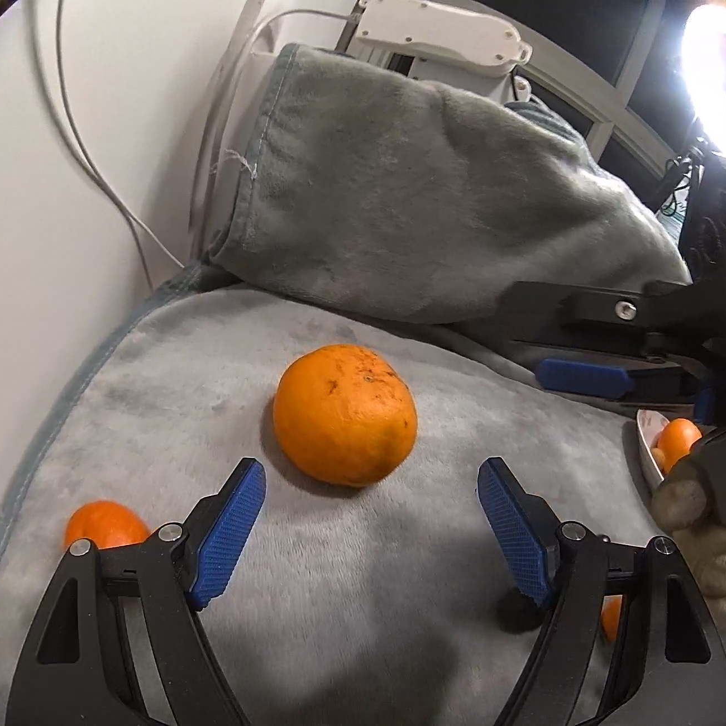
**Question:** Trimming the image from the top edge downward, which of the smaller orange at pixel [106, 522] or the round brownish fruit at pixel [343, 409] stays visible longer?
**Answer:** the smaller orange

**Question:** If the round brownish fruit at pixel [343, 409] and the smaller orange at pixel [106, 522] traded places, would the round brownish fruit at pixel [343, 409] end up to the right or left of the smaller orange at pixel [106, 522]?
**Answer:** left

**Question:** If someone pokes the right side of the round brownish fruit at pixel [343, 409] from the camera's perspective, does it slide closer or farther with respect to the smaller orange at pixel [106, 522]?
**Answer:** closer

